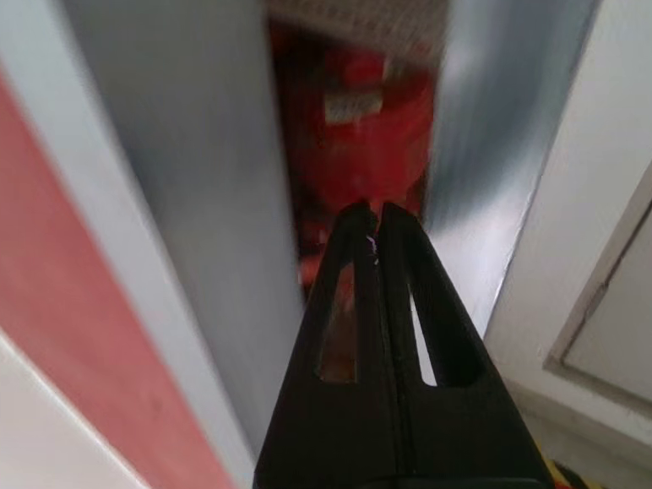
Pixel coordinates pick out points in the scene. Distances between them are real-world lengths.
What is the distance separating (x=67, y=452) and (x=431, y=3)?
0.38 metres

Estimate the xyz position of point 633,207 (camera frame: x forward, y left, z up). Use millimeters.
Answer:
(857, -481, 59)

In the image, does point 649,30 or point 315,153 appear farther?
point 649,30

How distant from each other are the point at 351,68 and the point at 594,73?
54.1 centimetres

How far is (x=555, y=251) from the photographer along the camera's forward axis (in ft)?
3.26

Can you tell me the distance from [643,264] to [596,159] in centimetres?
24.0

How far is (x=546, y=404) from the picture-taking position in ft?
4.48

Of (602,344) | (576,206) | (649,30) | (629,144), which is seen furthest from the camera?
(602,344)

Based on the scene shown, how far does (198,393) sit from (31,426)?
25.4cm

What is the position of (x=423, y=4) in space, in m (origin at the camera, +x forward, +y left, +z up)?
(0.267, -0.047, 0.117)

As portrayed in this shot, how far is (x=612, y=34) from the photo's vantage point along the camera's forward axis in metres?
0.69

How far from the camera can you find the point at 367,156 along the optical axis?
1.140ft

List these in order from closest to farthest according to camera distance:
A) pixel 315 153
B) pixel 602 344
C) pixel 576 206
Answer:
1. pixel 315 153
2. pixel 576 206
3. pixel 602 344

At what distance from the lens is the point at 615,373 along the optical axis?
3.874ft

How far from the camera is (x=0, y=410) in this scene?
0.33 metres

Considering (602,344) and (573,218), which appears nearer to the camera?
(573,218)

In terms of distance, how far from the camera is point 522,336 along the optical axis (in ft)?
3.98

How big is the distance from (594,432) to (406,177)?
1270 millimetres

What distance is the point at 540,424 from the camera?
4.636 ft

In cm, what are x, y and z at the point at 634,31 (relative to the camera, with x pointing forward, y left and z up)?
(67.4, -38.0, 26.3)

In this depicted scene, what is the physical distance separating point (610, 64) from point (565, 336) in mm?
634

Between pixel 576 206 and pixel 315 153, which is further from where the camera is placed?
pixel 576 206

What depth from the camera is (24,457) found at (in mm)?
363
